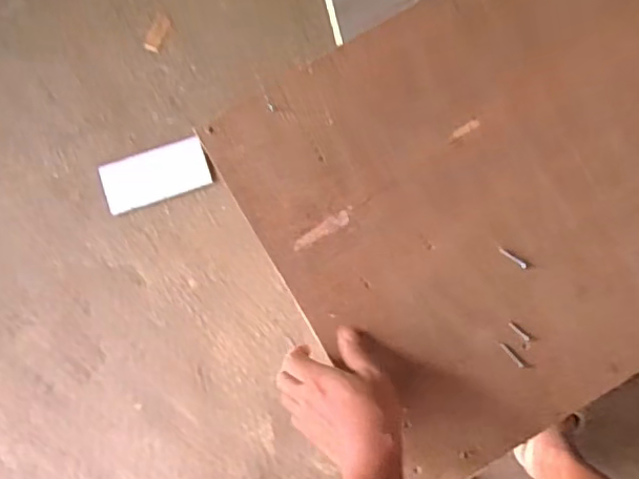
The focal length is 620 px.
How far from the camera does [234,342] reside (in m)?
1.261

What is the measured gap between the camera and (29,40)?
1.314 meters

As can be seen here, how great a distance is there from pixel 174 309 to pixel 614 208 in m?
0.867

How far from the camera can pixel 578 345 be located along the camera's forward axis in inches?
26.95

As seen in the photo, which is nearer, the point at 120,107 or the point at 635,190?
the point at 635,190

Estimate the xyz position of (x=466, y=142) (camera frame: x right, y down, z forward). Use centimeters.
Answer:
(16.2, -10.7, 67.9)

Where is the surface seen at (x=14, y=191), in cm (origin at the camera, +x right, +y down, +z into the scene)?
(-62.9, -9.9, 127.9)

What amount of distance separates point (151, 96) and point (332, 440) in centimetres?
93.7

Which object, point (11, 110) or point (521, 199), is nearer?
point (521, 199)

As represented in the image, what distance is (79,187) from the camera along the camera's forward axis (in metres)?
1.303

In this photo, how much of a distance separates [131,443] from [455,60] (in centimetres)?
100.7

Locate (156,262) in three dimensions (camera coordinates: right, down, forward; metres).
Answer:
(-0.335, 0.046, 1.277)

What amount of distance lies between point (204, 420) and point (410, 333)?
71.7 centimetres

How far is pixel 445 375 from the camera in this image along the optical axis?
0.674 m

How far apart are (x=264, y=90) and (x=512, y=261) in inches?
12.90

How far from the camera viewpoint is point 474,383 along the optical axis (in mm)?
675

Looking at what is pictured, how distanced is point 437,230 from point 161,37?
0.902 m

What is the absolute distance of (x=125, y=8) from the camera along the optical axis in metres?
1.319

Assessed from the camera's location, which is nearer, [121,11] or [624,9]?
[624,9]

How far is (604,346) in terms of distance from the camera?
68.6cm

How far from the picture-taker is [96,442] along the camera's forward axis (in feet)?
4.210
